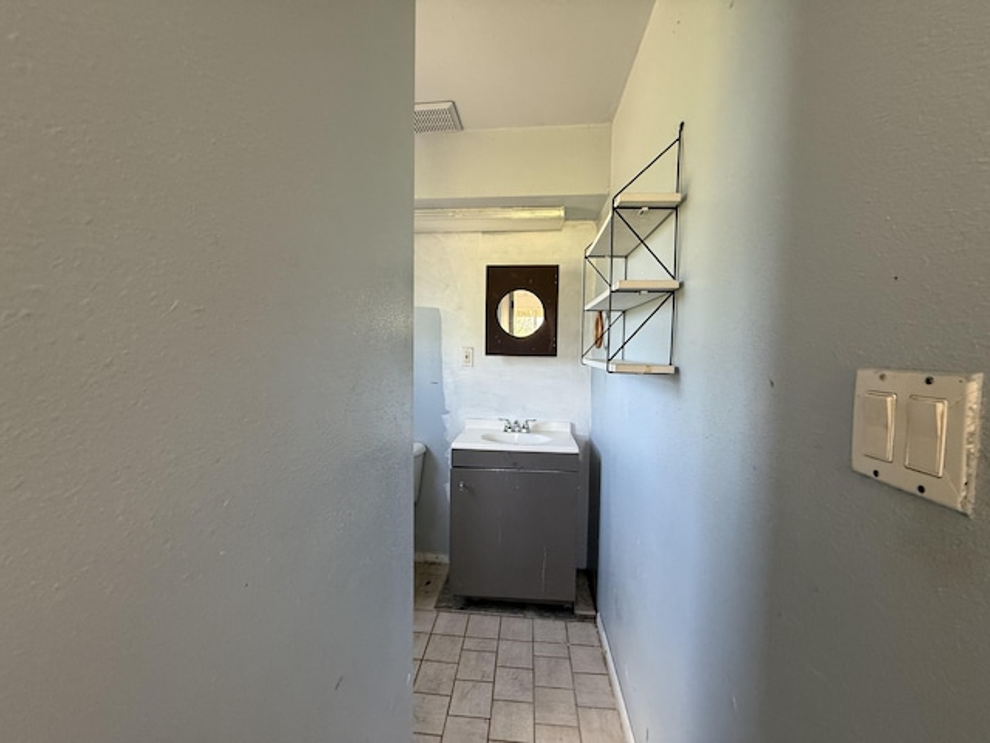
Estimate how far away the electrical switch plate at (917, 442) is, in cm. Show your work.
Opposite edges: (970, 373), (970, 516)
Physical size ≈ 13.8 cm
Size in pixels = 516 - 373 = 143 px
Focal length ≈ 430 px
Distance = focal length · physical size / size in pixels = 430 · 13.8 / 143 = 41.5 cm
